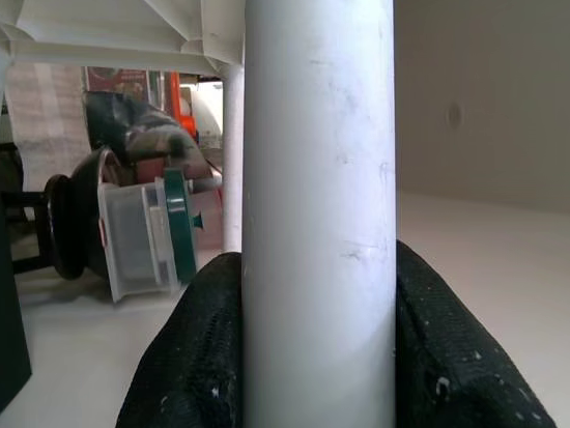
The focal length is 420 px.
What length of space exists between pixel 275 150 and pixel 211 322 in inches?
1.17

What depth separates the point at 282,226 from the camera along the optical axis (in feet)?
0.227

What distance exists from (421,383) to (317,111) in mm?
44

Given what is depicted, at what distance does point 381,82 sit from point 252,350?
50 millimetres

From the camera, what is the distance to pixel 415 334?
6.5 cm

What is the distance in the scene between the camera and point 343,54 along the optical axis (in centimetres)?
6.7

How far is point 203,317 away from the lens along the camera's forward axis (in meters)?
0.066

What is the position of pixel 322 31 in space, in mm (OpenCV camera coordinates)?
(6, -29, 67)

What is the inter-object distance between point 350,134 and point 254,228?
0.074 feet

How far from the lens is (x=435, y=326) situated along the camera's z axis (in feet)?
0.209

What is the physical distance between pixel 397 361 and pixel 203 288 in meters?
0.034

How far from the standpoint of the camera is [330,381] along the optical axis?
6.7 cm

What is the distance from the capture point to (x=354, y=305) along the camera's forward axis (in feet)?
0.223

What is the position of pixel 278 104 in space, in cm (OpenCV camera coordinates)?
(-0.1, -1.8, 7.0)

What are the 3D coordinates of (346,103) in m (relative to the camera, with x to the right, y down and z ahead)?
(0.010, -0.018, 0.067)

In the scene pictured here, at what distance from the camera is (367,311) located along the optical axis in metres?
0.069

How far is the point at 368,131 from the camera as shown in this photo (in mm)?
68
